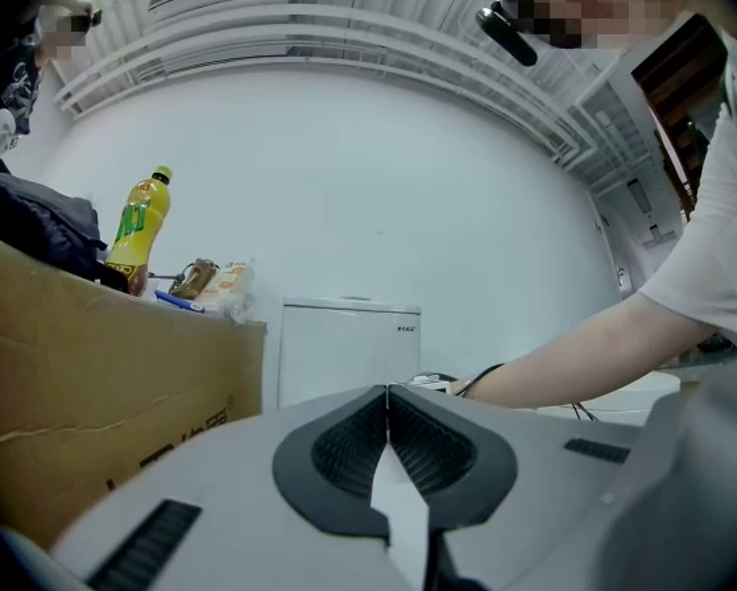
| d(the surface at (396, 123), the cistern near (350, 347)) (inches) | 50.5 |
| sensor-to-cistern near (350, 347) distance (inches) | 18.4 |
| the surface at (203, 288) depth estimate (inches) | 18.3 |
| range to the surface at (265, 391) (inches) | 23.6 |
